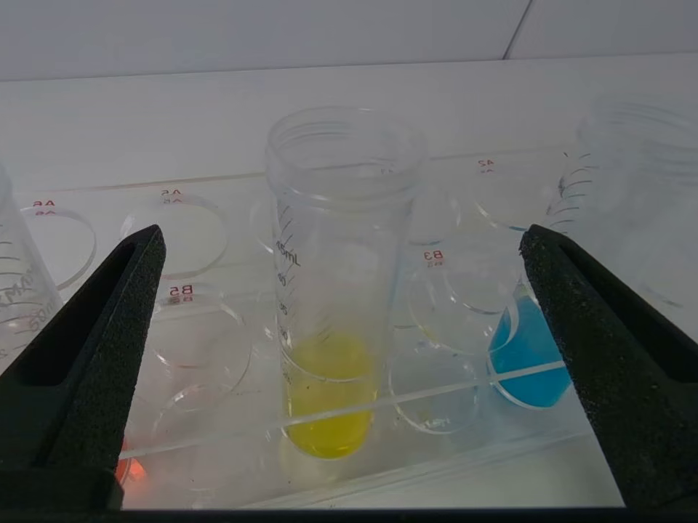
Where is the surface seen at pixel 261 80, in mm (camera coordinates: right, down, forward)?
(-57, -118, 299)

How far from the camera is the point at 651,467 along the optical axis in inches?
3.07

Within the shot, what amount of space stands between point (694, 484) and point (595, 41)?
0.378m

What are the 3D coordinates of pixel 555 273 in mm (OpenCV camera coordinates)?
(46, 3, 109)

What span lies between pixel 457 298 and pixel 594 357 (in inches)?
5.13

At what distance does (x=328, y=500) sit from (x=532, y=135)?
0.817 ft

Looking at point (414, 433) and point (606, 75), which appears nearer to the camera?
point (414, 433)

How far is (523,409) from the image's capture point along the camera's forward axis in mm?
195

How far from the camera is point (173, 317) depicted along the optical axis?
19.4 cm

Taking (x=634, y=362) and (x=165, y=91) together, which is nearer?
(x=634, y=362)

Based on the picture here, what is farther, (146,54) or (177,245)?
(146,54)

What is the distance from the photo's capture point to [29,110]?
0.251 meters

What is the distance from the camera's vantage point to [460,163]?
0.934 ft

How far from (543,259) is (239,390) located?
0.121 m

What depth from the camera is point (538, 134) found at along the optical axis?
30.8 centimetres

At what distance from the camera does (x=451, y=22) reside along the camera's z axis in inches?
12.40

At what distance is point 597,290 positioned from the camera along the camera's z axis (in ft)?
0.332
